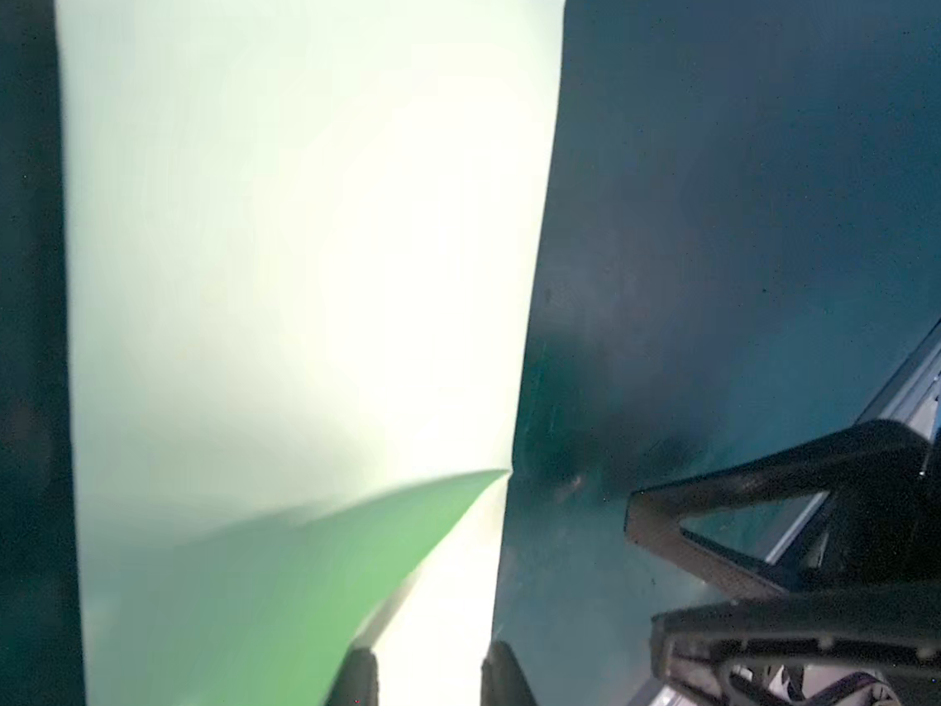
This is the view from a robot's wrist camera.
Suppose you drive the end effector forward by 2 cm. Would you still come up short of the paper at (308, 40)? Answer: Yes.
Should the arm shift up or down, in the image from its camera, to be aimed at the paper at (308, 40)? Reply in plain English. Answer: In the picture, up.
